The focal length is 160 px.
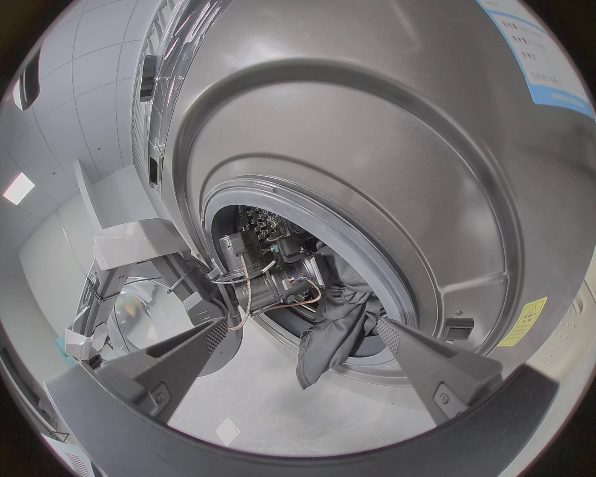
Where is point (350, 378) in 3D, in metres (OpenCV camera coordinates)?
(0.109, 0.291, 0.259)

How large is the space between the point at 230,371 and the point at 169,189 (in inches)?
33.40

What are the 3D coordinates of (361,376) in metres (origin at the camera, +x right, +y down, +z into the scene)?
(0.118, 0.258, 0.229)

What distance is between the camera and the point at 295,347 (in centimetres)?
35.2

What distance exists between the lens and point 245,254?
0.205 metres

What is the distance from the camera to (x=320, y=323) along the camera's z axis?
1.051 ft

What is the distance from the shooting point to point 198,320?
7.32 inches

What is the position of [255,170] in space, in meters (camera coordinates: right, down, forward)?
(-0.030, -0.047, 0.106)

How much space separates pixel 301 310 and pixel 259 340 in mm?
574

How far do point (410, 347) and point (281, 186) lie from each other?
119 millimetres

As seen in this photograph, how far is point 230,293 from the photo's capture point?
0.213m

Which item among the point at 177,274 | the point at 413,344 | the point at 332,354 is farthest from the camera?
the point at 332,354

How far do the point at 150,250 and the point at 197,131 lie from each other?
0.539 ft

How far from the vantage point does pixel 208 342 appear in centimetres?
7.5

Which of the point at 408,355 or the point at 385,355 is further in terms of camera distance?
the point at 385,355

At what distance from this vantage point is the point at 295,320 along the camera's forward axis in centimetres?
34.2

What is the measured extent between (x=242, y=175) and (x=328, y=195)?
71mm

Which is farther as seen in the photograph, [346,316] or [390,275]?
[346,316]

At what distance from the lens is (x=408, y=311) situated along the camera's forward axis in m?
0.091

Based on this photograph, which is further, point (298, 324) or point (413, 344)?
point (298, 324)

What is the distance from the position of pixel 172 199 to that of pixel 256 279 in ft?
0.694

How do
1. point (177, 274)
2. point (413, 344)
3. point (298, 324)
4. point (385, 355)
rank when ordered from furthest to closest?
point (298, 324) > point (177, 274) > point (385, 355) > point (413, 344)

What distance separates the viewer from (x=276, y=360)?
60.4cm
